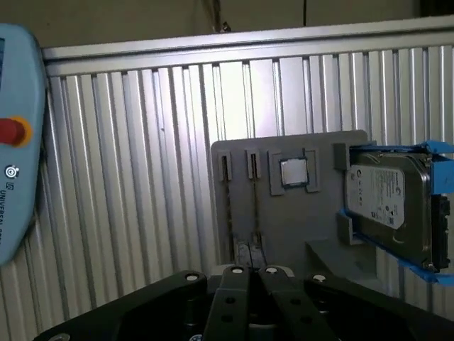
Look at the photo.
If this photo were printed on thin paper and viewed through the back against a light, would the blue-framed drive appear to the right or left of the ram?
Left
If a robot that mixes up left and right were told to grab the one on the right in this view, which of the blue-framed drive or the ram would it grab?
The ram
